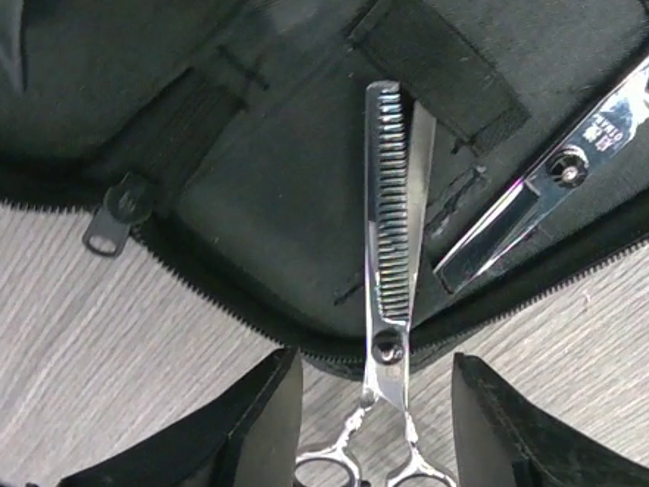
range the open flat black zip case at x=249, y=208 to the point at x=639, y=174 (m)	0.096
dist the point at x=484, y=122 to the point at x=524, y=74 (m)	0.014
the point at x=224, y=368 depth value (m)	0.202
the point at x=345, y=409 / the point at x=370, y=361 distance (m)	0.040
